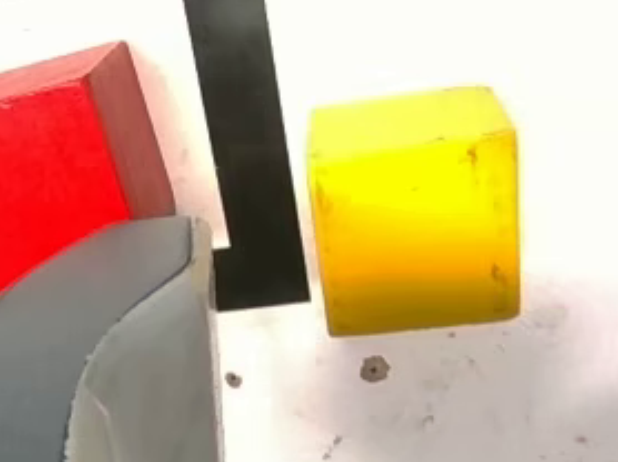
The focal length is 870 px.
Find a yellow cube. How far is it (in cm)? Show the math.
Pixel: (416, 212)
Edge pixels: (312, 221), (518, 200)
Size in the image = √((518 - 312)² + (221 - 200)²) = 207 px
Actual size ≈ 3.9 cm
Distance from the camera = focal length × actual size / size in the image = 870 × 3.9 / 207 = 16.4 cm
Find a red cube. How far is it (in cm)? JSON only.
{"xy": [32, 176], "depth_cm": 17.7}
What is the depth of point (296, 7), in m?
0.193
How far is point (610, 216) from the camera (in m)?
0.206
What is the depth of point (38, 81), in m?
0.178
